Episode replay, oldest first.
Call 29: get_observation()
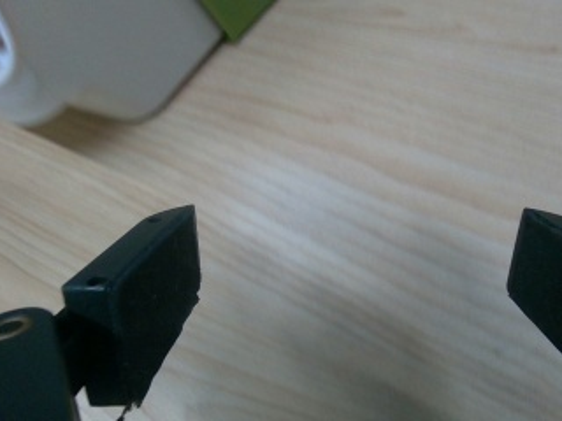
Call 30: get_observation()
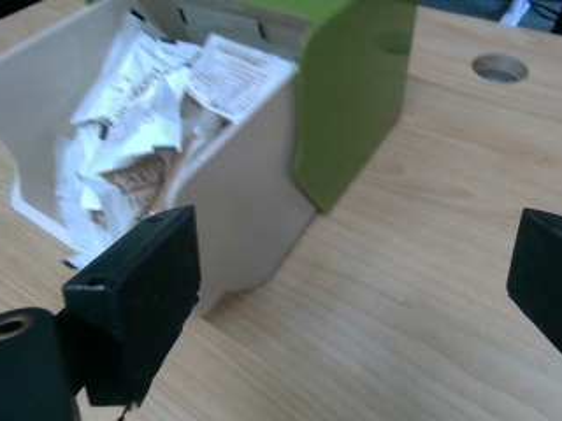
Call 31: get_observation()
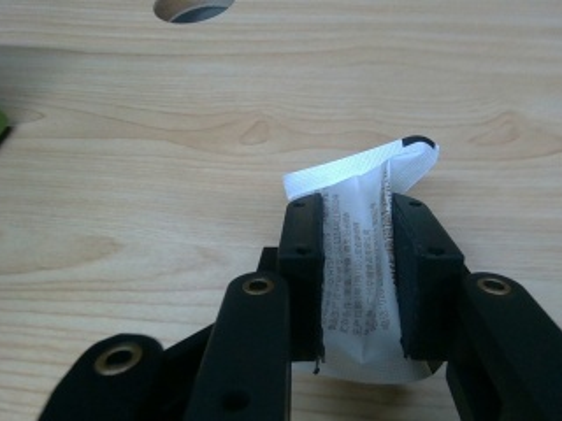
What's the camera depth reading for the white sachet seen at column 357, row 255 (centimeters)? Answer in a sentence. The distance between the lens and the white sachet seen at column 357, row 255 is 8.4 centimetres.
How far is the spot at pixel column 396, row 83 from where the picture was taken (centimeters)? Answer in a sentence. By my estimate, the spot at pixel column 396, row 83 is 17.0 centimetres from the camera.
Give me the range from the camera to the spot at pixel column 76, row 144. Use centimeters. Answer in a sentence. The depth at the spot at pixel column 76, row 144 is 17.5 centimetres.
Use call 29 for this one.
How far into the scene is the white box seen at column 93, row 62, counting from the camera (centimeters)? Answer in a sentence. The estimated depth of the white box seen at column 93, row 62 from the camera is 15.3 centimetres.
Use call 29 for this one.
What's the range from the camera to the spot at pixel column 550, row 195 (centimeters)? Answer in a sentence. The picture puts the spot at pixel column 550, row 195 at a depth of 14.5 centimetres.
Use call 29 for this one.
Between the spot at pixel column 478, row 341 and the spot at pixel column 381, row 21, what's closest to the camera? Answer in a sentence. Between the spot at pixel column 478, row 341 and the spot at pixel column 381, row 21, the lens is nearest to the spot at pixel column 478, row 341.
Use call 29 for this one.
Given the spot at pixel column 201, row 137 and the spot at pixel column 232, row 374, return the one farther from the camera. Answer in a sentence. From the camera's viewpoint, the farther of the spot at pixel column 201, row 137 and the spot at pixel column 232, row 374 is the spot at pixel column 201, row 137.
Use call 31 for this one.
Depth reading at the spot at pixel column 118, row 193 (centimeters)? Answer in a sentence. The depth of the spot at pixel column 118, row 193 is 15.6 centimetres.
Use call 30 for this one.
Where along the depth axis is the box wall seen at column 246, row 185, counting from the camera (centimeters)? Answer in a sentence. By my estimate, the box wall seen at column 246, row 185 is 16.2 centimetres from the camera.
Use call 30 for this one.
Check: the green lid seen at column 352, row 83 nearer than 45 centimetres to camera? Yep
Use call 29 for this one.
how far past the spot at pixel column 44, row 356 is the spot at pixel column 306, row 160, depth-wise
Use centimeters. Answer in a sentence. The spot at pixel column 306, row 160 is farther from the camera than the spot at pixel column 44, row 356 by 11.4 centimetres.
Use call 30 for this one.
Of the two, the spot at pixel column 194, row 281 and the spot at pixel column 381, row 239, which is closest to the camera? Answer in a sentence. Weighing the spot at pixel column 194, row 281 against the spot at pixel column 381, row 239 for camera distance, the nearer is the spot at pixel column 194, row 281.
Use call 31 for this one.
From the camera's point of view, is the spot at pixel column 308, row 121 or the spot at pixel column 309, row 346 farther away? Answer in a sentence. Of the two, the spot at pixel column 309, row 346 and the spot at pixel column 308, row 121, the farther is the spot at pixel column 308, row 121.
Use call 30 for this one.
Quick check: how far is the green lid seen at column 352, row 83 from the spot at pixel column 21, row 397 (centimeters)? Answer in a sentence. Measured in 3D, the distance from the green lid seen at column 352, row 83 to the spot at pixel column 21, row 397 is 18.8 centimetres.
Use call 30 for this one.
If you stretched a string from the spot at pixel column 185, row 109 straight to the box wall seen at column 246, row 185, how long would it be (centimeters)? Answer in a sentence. Between the spot at pixel column 185, row 109 and the box wall seen at column 246, row 185, the distance is 7.0 centimetres.
